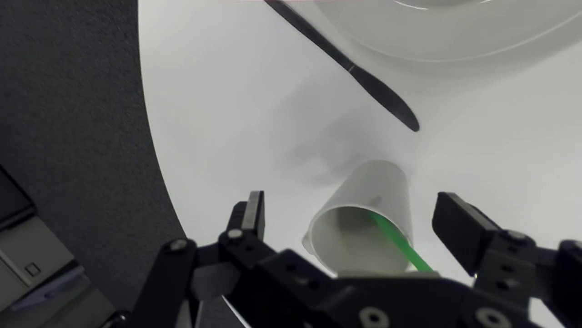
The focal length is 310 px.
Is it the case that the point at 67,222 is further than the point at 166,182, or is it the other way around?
the point at 67,222

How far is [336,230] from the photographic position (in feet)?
1.017

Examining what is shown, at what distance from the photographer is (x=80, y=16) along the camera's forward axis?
131.8 centimetres

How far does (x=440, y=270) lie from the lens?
367mm

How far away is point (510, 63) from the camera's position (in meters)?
0.251

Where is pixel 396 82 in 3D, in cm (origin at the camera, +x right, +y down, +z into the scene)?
(10.4, -7.7, 29.3)

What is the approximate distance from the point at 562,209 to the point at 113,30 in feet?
4.916

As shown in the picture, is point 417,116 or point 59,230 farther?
point 59,230

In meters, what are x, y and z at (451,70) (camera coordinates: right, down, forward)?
(0.143, -0.081, 0.271)

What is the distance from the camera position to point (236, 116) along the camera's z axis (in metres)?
0.389

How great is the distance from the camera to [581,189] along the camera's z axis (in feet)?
0.893

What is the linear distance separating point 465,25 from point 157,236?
6.166 ft

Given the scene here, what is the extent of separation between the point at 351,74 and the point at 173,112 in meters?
0.253

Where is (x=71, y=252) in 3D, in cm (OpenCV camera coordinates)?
(-160.0, 65.8, 231.6)

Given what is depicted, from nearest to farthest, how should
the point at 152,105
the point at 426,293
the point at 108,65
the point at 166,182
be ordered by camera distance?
1. the point at 426,293
2. the point at 152,105
3. the point at 166,182
4. the point at 108,65

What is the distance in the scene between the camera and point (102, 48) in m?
1.347

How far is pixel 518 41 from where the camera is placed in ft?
0.741

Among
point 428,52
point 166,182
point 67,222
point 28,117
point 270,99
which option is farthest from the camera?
point 67,222

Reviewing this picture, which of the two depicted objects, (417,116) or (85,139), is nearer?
(417,116)

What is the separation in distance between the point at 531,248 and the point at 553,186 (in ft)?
0.758

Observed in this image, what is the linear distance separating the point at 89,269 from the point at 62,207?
1.941 ft

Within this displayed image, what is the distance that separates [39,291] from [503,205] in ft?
9.126

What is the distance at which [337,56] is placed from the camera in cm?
30.5
